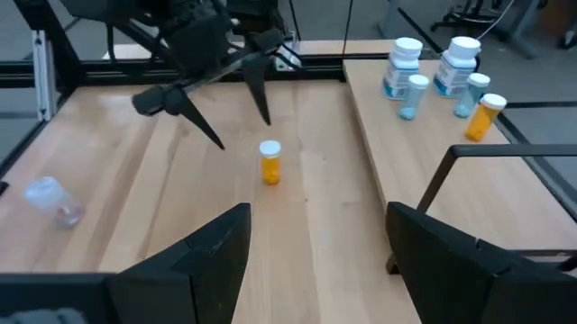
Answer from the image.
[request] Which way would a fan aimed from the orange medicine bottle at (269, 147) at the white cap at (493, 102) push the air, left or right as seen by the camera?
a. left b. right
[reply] b. right
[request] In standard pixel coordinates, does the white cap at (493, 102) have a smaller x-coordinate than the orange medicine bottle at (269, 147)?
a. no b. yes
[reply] a. no
